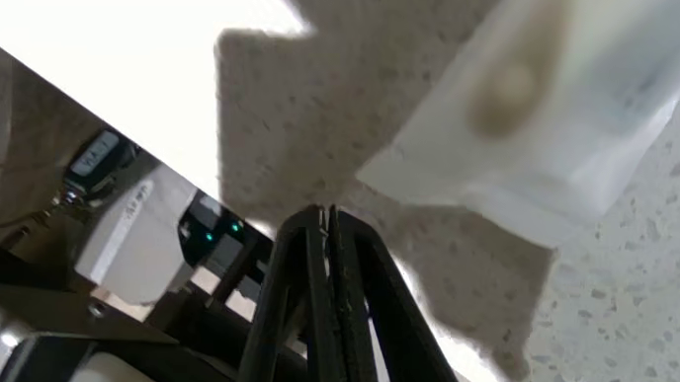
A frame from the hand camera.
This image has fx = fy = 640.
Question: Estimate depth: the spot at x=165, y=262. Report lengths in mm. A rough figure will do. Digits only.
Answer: 1032

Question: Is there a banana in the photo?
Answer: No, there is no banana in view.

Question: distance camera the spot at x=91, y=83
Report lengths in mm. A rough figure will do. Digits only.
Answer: 182

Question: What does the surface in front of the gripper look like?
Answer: It is a pale, speckled surface, like terrazzo or stone.

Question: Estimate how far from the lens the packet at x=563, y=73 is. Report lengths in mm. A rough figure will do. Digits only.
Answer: 90

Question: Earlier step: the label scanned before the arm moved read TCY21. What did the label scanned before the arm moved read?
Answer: TCY21

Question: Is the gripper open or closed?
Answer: The gripper is closed, with its finger tips together.

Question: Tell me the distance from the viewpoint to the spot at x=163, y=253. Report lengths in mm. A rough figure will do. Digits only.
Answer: 1023

